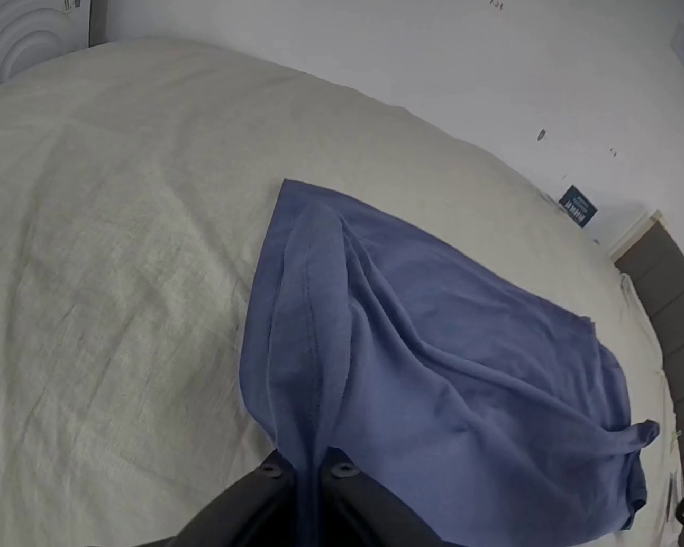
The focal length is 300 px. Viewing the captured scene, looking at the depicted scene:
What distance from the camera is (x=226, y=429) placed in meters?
0.143

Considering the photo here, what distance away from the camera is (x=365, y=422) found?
0.551ft

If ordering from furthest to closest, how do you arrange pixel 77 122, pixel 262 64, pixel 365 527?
pixel 262 64 → pixel 77 122 → pixel 365 527

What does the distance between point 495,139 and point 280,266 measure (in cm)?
96.1

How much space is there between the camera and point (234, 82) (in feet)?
1.595

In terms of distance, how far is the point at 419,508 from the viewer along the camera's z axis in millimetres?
152

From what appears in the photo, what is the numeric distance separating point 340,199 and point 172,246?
167 mm

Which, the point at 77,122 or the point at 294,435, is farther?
the point at 77,122

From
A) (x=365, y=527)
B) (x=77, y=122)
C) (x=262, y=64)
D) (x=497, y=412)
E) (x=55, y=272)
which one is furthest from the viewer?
(x=262, y=64)

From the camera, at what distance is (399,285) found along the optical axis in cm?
25.9

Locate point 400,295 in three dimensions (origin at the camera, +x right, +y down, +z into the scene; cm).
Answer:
(5.0, 1.8, 25.1)

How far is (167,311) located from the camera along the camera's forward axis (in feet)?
0.565

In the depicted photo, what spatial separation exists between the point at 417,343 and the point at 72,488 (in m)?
0.249

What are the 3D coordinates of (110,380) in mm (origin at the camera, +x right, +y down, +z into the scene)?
(-134, 58, 130)

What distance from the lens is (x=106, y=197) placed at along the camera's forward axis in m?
0.208

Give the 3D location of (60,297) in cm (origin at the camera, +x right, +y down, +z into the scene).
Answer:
(-19.0, 0.8, 14.3)

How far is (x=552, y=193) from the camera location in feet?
3.040

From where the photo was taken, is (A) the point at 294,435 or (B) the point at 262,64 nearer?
(A) the point at 294,435

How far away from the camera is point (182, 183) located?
24.9 centimetres

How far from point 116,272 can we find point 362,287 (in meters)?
0.182

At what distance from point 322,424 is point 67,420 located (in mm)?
147
